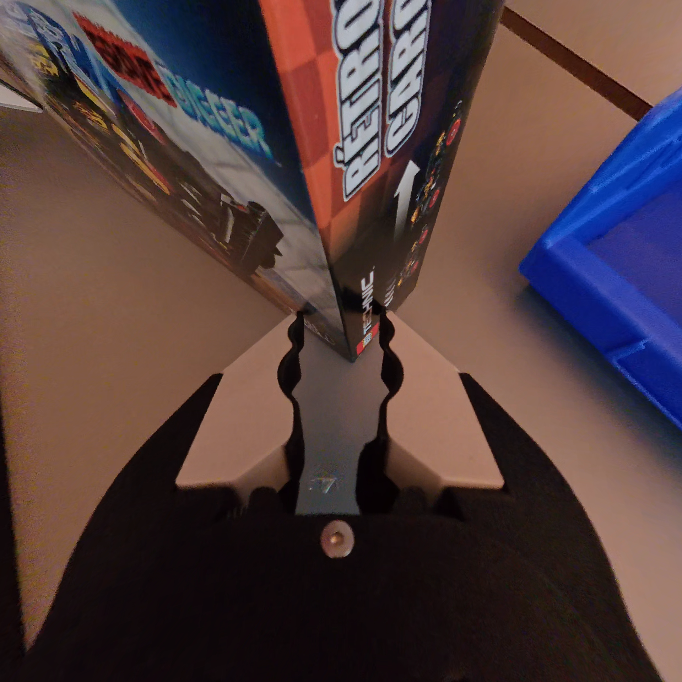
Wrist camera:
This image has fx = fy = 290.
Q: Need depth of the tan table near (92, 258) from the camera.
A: 232 millimeters
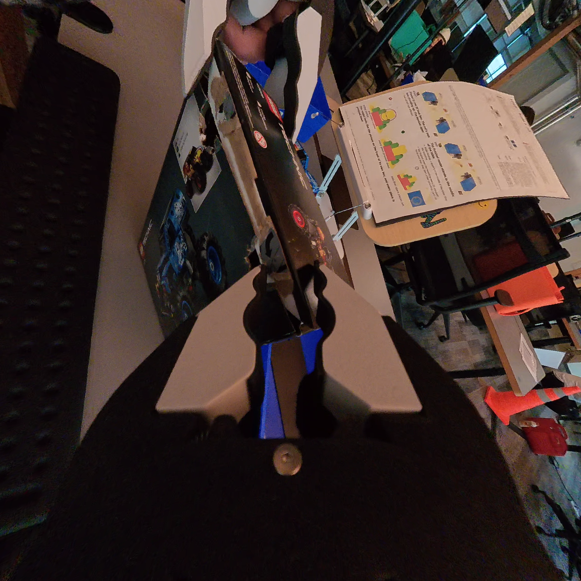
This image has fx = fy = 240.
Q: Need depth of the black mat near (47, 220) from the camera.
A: 285 millimeters
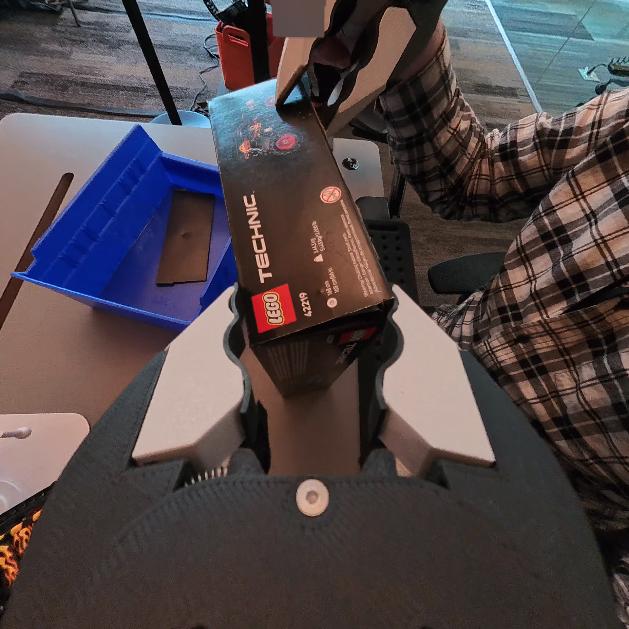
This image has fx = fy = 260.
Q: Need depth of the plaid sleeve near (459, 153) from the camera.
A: 355 millimeters
